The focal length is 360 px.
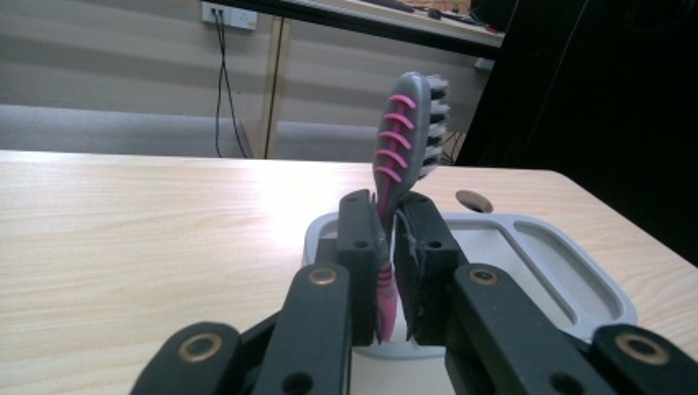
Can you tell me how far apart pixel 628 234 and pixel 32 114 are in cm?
191.3

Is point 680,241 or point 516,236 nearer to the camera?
point 516,236

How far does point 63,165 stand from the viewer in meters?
0.326

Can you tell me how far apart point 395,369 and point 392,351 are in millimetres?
20

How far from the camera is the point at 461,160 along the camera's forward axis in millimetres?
1563

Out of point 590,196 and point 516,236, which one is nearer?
point 516,236

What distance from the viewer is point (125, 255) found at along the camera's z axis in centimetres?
26.0

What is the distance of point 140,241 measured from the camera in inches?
10.80

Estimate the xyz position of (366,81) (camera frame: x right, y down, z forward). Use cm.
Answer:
(7.4, -50.6, 155.2)

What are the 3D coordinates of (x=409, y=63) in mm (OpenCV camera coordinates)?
(264, -594, 1574)

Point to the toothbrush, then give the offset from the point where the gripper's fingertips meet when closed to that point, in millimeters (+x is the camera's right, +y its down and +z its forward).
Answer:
[402, 140], offset (4, -22, -21)

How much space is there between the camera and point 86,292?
22.9cm

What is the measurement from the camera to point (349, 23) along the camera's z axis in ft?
3.219

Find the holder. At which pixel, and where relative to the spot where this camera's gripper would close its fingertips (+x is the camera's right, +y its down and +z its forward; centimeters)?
[577, 278], offset (11.2, 3.6, 7.6)

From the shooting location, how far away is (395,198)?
9.9 cm

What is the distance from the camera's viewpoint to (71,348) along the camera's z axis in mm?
200

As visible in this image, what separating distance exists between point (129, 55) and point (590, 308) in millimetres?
1384

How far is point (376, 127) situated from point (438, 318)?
168.2 centimetres

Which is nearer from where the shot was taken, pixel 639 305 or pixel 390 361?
pixel 390 361
